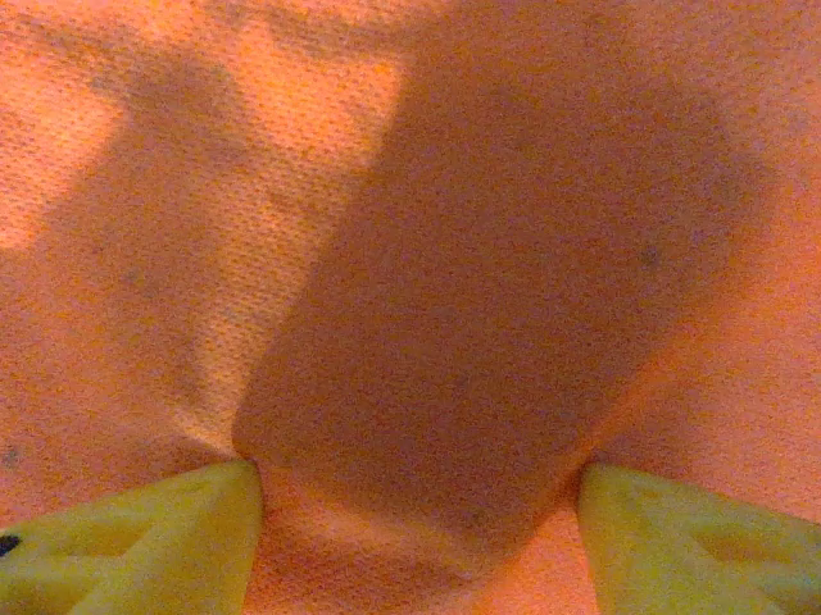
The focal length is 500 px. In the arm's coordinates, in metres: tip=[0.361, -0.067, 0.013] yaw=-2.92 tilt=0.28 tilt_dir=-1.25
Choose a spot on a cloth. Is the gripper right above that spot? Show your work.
Cloth: pixel (426, 255)
Spot straight below the gripper: (417, 490)
Error right in the picture ≈ 0.002 m
Error up in the picture ≈ 0.044 m
Picture right, in the arm's axes = (cos(yaw), sin(yaw)) = (cos(-2.92), sin(-2.92)) = (-0.976, -0.220)
Picture up, in the arm's axes = (-sin(yaw), cos(yaw)) = (0.220, -0.976)
Move = error right × picture right + error up × picture up = 0.002 × (-0.976, -0.220) + 0.044 × (0.220, -0.976) = (0.008, -0.043) m
New position = tip + move = (0.361, -0.067) + (0.008, -0.043) = (0.369, -0.110) m
Length of the move = √(0.008² + (-0.043)²) = 0.044 m
Lined up (within 0.02 m)? 0.044 ≥ 0.02, so no
